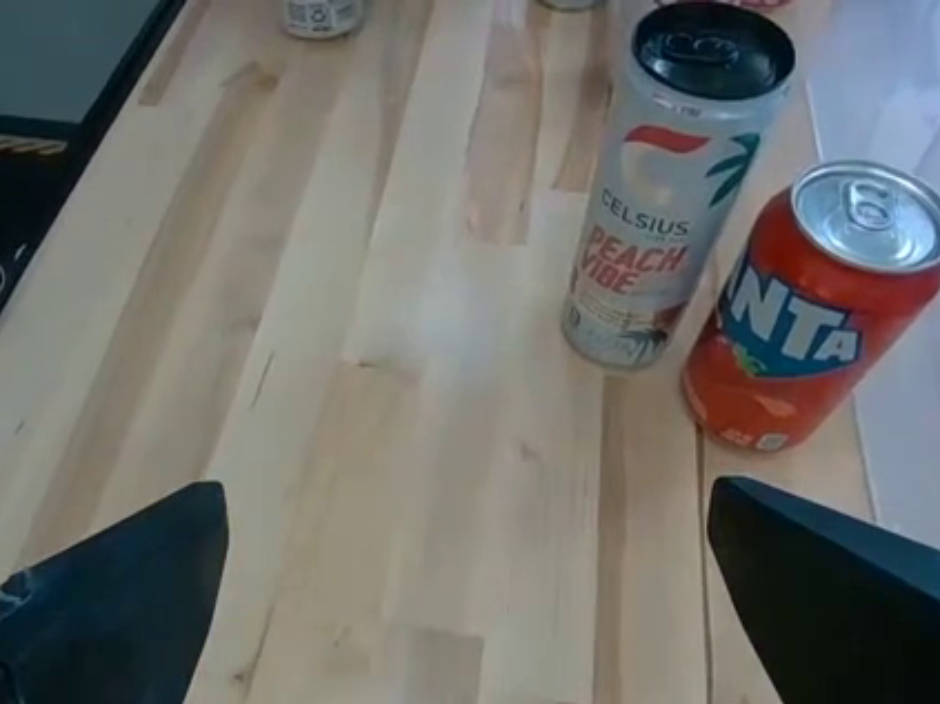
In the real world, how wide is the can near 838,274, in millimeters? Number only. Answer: 64
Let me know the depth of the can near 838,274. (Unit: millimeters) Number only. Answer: 237
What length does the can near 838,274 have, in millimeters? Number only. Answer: 128
